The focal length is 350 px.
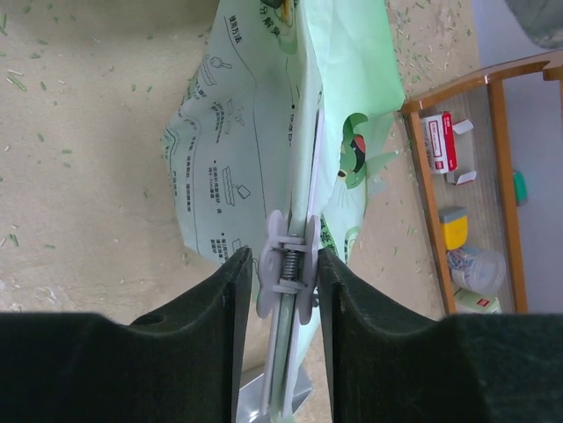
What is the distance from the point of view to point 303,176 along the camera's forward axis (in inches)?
6.25

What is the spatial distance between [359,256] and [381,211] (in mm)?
61

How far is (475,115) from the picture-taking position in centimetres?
47.6

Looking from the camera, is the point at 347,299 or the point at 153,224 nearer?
the point at 347,299

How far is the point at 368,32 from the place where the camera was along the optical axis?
0.200m

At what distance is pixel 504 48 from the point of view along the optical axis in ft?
1.516

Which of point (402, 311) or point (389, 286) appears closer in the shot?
point (402, 311)

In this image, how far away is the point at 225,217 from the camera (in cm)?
21.6

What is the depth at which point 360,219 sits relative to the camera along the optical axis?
0.884ft

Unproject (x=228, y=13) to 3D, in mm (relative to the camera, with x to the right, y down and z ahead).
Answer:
(-32, -110, 187)

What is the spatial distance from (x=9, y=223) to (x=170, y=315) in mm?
245

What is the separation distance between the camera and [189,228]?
23.2 cm

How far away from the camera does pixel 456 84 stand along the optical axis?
16.26 inches

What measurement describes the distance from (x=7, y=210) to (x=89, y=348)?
278 mm

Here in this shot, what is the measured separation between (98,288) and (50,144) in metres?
0.117

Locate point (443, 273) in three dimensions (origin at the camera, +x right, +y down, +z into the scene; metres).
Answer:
(0.209, 0.077, 0.460)

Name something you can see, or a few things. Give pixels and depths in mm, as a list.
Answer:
- lavender spring clip (286, 264): 147 mm

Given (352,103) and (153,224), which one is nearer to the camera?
(352,103)
